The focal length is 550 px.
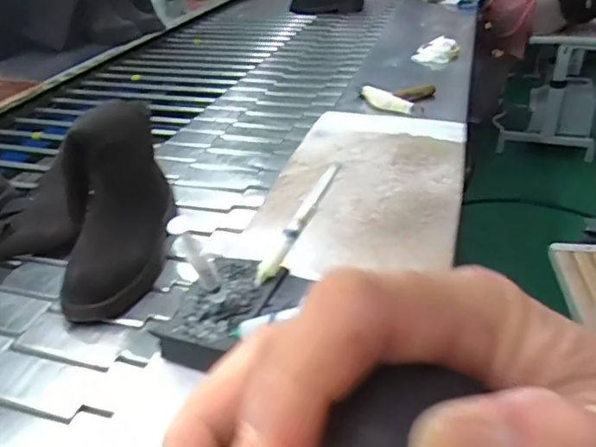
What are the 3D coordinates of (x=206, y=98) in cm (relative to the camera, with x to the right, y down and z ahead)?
(-21.1, -28.9, 126.8)

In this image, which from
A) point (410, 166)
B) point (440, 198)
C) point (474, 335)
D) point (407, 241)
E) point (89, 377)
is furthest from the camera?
point (410, 166)

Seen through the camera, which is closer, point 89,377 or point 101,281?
point 89,377

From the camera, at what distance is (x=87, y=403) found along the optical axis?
525 millimetres

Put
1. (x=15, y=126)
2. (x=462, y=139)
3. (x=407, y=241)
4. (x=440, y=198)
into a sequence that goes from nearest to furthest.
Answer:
(x=407, y=241) < (x=440, y=198) < (x=462, y=139) < (x=15, y=126)

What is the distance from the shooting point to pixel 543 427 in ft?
0.33

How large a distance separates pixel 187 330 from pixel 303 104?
0.80m

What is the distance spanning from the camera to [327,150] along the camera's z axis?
843mm

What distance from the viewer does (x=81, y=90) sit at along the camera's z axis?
1.37 m

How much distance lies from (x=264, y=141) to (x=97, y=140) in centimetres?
43.1

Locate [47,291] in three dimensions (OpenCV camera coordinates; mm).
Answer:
(-306, 83, 669)

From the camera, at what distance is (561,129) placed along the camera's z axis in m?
2.30

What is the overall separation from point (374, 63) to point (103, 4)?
83.9 centimetres

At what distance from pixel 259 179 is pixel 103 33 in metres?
0.96

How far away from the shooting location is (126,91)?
1.37 metres

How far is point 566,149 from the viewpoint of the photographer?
2392 mm

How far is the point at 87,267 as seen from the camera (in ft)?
2.06

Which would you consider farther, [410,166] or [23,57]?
[23,57]

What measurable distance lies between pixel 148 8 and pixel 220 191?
3.498 feet

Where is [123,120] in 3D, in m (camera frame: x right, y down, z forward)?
(-0.219, -0.129, 0.686)

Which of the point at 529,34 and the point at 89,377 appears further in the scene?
the point at 529,34

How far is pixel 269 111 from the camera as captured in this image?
1171mm

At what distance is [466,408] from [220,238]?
66.4 cm
